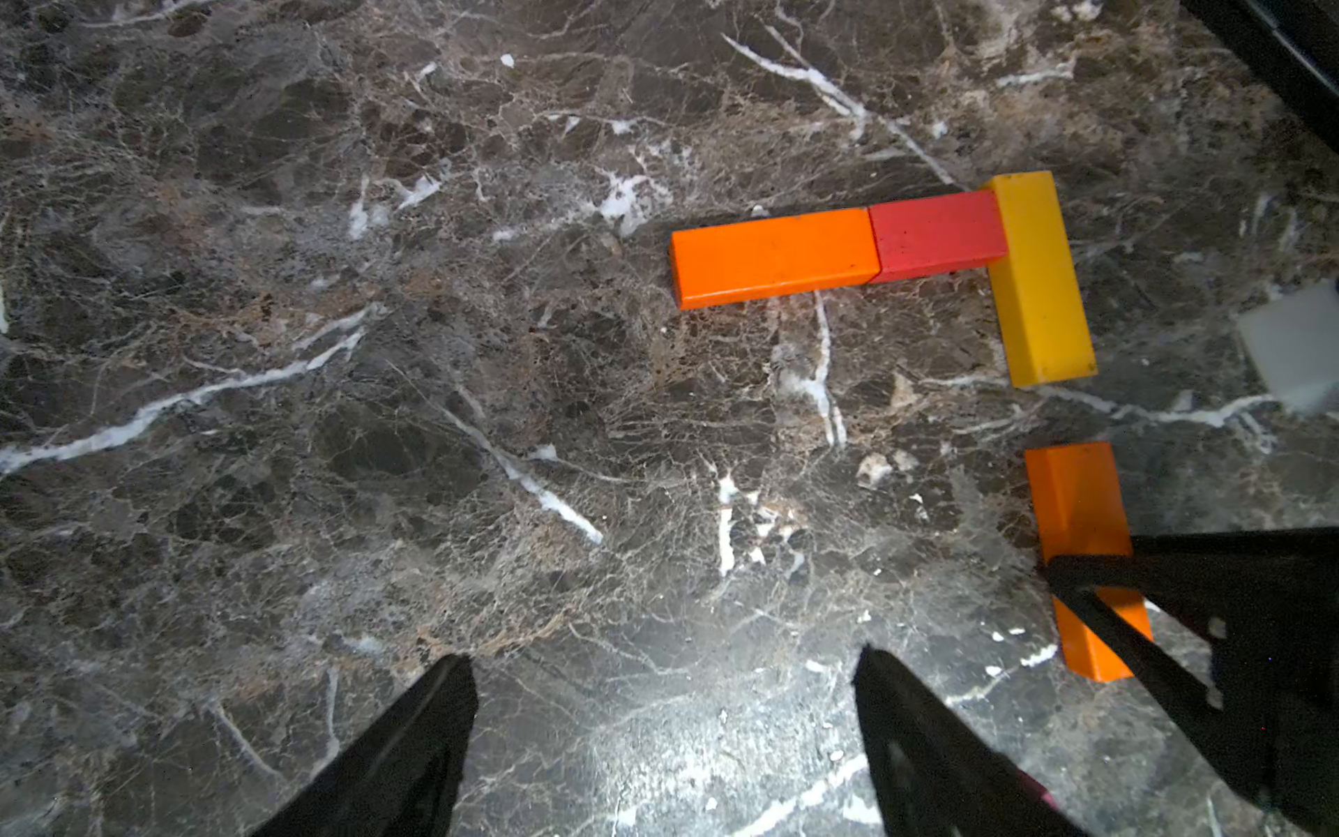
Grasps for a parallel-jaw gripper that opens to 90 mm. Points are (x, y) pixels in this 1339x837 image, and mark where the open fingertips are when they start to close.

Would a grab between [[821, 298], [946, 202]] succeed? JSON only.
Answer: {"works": false, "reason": "too_narrow"}

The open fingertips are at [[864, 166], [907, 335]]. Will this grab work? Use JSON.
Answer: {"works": true}

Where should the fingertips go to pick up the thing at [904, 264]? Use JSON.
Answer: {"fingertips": [[851, 195], [874, 309]]}

